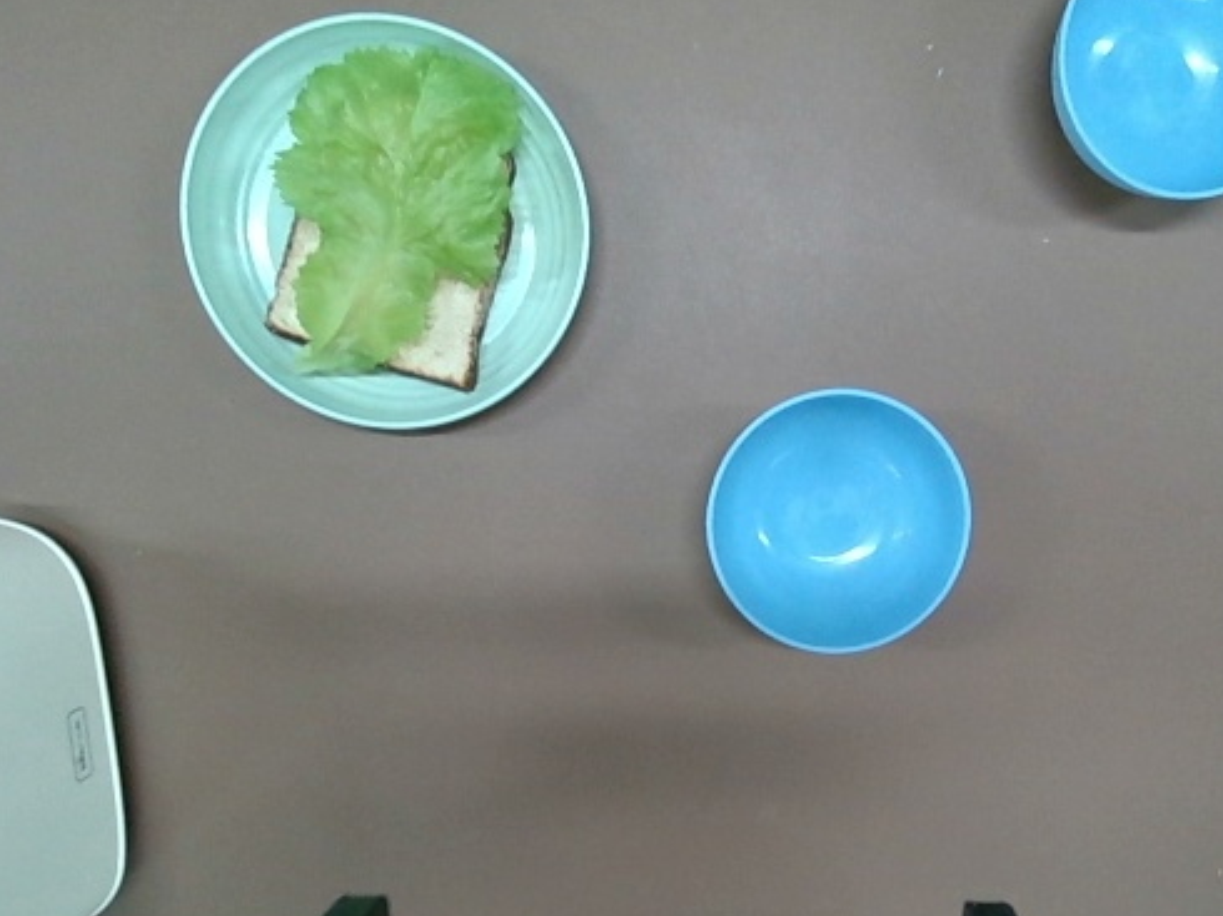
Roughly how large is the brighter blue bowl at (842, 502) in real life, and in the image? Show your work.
Actual size ≈ 13.5 cm
Edges: (838, 390), (838, 652)
Size in pixels = 652 - 390 = 262 px
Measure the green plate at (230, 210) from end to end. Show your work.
Actual size ≈ 20.1 cm
Edges: (233, 70), (534, 370)
Size in pixels = √((534 - 233)² + (370 - 70)²) = 425 px
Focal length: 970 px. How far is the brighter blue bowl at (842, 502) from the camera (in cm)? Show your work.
Distance from the camera = focal length · actual size / size in pixels = 970 · 13.5 / 262 = 50.0 cm
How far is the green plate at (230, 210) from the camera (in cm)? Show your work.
Distance from the camera = focal length · actual size / size in pixels = 970 · 20.1 / 425 = 45.9 cm
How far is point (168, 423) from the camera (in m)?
0.512
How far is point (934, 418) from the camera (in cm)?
53.8
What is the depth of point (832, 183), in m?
0.514
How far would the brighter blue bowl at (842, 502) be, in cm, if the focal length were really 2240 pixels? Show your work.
Distance from the camera = focal length · actual size / size in pixels = 2240 · 13.5 / 262 = 115.4 cm
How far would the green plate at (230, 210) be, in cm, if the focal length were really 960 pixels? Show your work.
Distance from the camera = focal length · actual size / size in pixels = 960 · 20.1 / 425 = 45.4 cm
